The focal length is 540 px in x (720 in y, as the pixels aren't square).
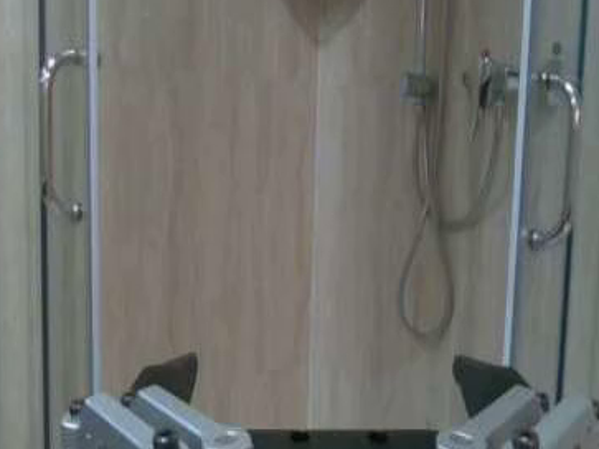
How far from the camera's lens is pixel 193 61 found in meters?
1.23

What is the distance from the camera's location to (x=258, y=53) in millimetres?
1336

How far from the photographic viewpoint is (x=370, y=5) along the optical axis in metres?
1.33

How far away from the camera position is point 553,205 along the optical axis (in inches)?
24.02

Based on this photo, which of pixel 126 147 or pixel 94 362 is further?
pixel 126 147

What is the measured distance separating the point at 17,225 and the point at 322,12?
0.86m

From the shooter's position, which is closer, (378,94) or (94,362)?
(94,362)

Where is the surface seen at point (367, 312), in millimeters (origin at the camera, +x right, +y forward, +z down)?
(166, 1355, 162)

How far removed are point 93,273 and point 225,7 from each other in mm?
755

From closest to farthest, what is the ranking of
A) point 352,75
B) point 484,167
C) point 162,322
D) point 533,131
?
point 533,131 < point 484,167 < point 162,322 < point 352,75

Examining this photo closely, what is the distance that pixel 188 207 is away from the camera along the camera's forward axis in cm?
125.3

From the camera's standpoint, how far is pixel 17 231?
3.110 feet

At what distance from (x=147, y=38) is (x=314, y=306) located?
68.6 cm

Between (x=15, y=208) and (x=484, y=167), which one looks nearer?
(x=15, y=208)

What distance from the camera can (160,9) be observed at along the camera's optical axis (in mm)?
1166

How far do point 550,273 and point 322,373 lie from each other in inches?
36.14

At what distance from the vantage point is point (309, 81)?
4.742 ft

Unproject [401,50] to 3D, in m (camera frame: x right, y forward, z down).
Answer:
(0.239, 1.259, -0.310)

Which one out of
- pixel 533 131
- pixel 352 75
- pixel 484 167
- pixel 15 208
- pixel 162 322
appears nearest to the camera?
pixel 533 131

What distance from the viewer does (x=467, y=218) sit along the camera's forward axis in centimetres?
113.8

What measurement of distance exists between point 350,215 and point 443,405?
0.41 metres

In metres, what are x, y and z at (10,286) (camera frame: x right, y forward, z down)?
(-0.524, 0.971, 0.083)

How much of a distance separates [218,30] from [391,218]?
53.2 centimetres
